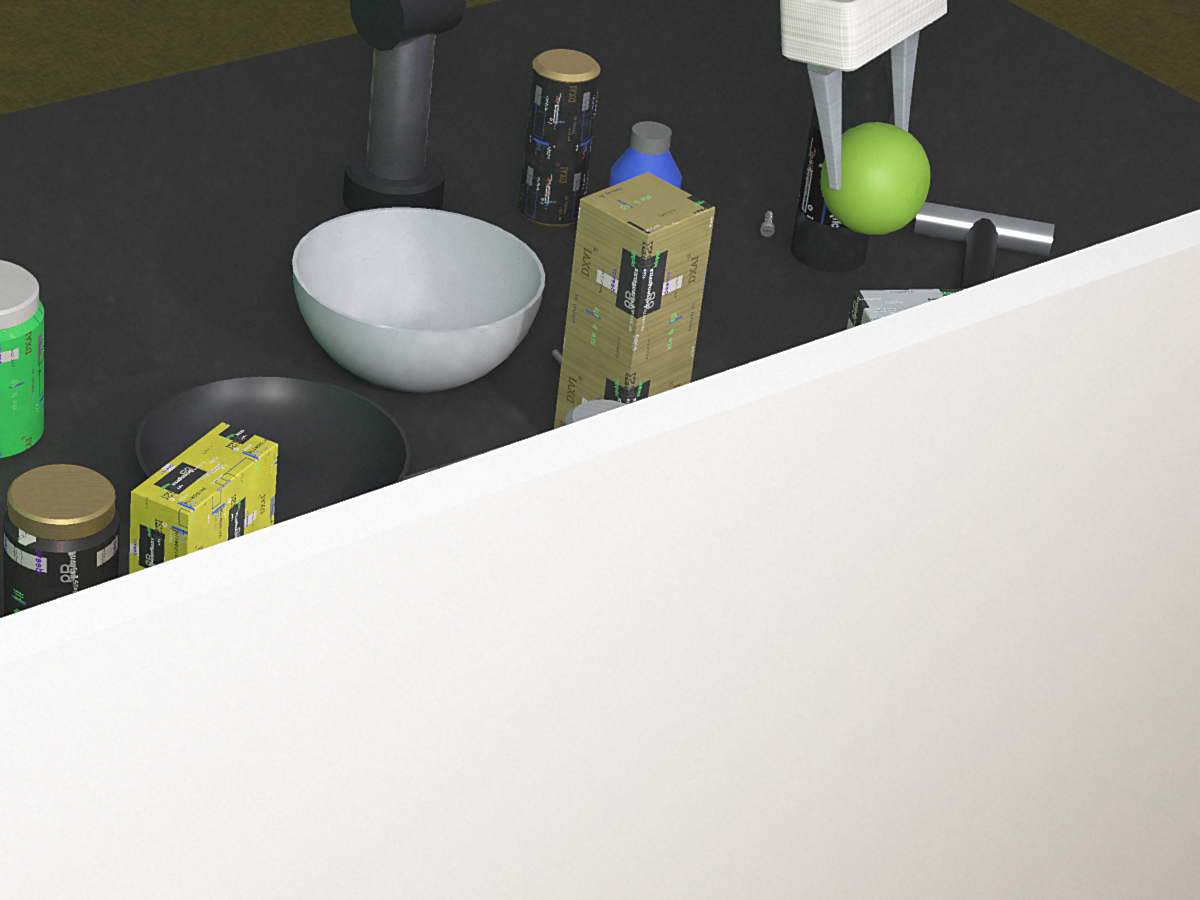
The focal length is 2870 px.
Which is further into the scene, the bolt @ (767, 225) or the box @ (634, 293)?
=> bolt
Which is further into the scene, point (957, 237) or point (911, 157)?
=> point (957, 237)
Which is further into the scene, point (343, 409) or point (1014, 770)?
=> point (343, 409)
